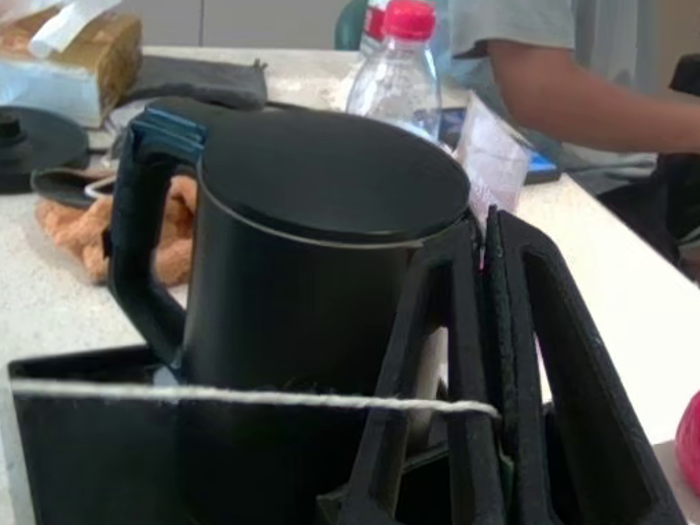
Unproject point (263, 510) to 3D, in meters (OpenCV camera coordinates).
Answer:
(-0.040, 0.116, 0.417)

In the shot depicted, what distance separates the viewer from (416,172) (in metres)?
0.404

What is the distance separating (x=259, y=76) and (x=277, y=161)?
63.4 cm

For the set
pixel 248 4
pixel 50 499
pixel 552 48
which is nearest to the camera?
pixel 50 499

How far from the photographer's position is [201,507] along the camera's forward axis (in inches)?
17.34

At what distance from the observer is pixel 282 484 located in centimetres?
40.9

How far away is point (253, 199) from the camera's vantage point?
36.2 cm

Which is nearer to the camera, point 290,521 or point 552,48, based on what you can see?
point 290,521

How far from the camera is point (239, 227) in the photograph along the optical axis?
1.183 feet

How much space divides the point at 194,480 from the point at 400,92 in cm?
28.6

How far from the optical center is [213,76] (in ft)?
3.233

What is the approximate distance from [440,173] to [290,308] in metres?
0.096

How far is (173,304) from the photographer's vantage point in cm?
50.1

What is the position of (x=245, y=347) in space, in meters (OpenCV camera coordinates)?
(-0.044, 0.036, 0.385)

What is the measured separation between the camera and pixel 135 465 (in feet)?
1.580

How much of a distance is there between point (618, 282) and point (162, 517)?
1.369 ft

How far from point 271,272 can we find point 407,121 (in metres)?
0.259

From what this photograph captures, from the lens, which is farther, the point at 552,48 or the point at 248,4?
the point at 248,4

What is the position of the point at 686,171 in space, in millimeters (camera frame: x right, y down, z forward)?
(538, -147, 1385)

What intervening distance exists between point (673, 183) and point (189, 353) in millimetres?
1176

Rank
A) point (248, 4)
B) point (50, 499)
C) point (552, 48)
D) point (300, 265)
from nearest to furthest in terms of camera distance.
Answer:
point (300, 265) < point (50, 499) < point (552, 48) < point (248, 4)

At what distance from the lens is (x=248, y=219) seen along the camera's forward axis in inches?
14.11

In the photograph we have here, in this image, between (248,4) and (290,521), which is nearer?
(290,521)
